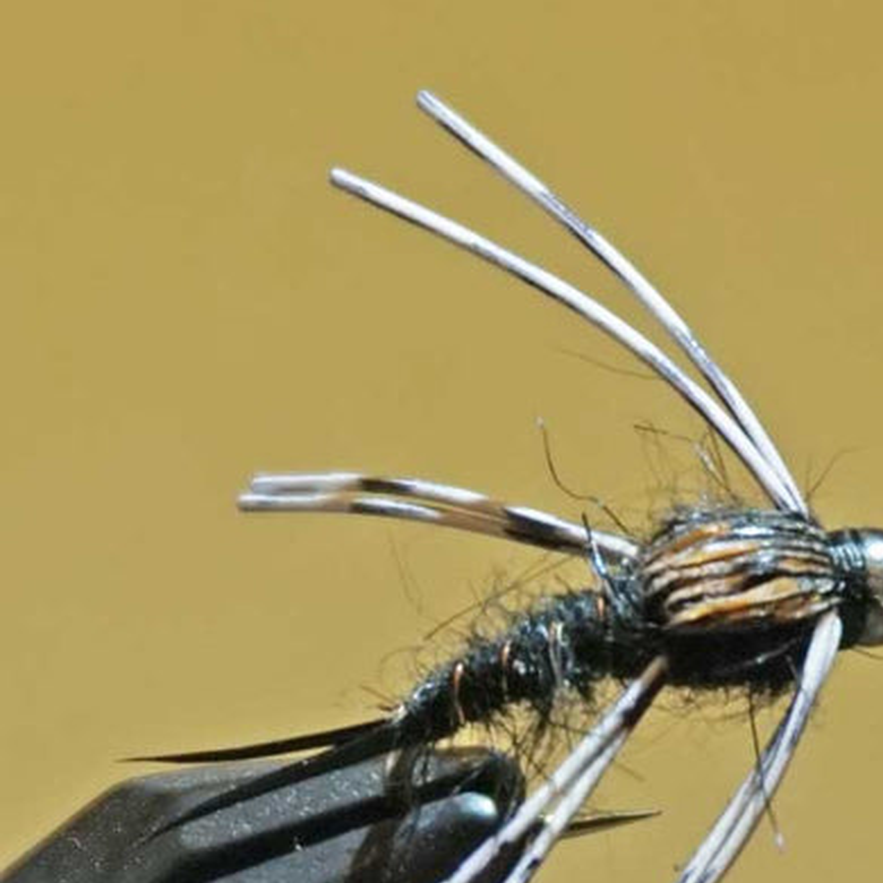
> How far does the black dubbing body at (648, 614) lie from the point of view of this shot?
4 inches
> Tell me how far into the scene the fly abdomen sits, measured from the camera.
4 inches
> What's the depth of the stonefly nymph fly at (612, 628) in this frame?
4 inches
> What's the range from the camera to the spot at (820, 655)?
4 inches
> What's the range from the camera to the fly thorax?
4 inches
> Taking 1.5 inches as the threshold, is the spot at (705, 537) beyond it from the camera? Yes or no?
yes
